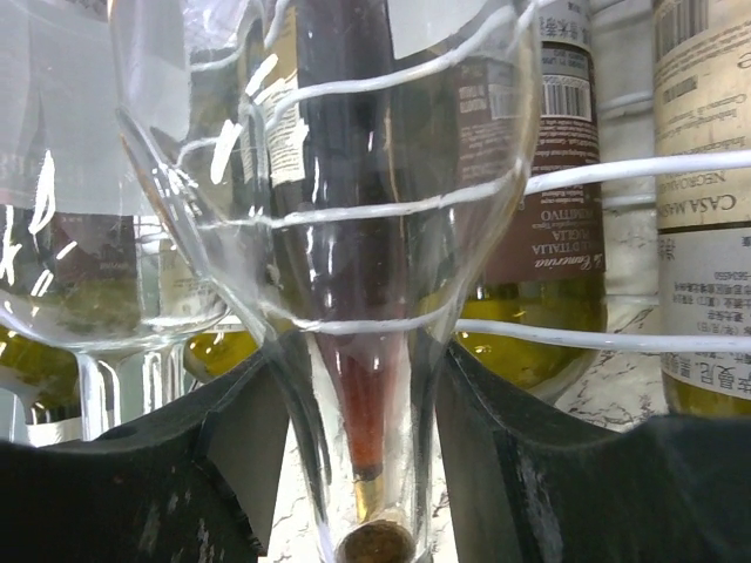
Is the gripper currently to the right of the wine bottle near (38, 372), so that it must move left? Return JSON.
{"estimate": true}
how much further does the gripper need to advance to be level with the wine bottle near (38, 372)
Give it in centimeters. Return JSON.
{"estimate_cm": 1.9}
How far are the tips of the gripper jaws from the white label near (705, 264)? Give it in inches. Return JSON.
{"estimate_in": 4.0}
